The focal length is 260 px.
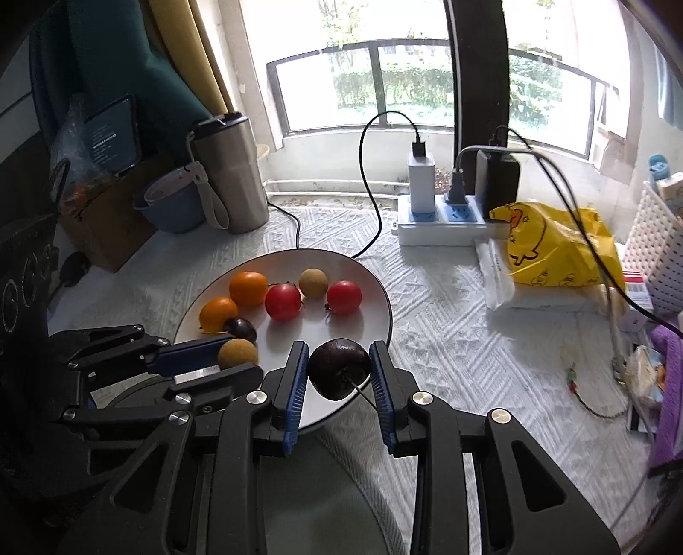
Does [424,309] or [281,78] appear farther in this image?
[281,78]

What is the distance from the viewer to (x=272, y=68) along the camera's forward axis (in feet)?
4.581

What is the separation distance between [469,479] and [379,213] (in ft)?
0.990

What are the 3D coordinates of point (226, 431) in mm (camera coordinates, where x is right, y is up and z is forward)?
(-32, -44, 61)

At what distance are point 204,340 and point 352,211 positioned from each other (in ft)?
0.856

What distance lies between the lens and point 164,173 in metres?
0.402

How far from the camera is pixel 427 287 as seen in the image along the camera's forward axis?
0.226 m

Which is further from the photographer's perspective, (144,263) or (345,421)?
(144,263)

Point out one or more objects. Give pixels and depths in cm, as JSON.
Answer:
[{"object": "dark cherry", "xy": [338, 367], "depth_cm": 10.8}]

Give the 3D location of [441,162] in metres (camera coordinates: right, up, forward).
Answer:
(0.645, 0.726, 1.426)

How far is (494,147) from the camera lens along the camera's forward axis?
179 mm

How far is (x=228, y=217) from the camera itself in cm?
32.1

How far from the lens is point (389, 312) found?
0.573 feet

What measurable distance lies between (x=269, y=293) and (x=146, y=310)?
19.6cm

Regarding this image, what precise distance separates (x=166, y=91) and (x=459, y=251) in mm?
427

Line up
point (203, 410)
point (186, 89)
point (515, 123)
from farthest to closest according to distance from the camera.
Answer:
point (515, 123) → point (186, 89) → point (203, 410)

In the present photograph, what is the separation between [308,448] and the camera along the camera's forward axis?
143mm

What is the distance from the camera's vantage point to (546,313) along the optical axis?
6.84 inches
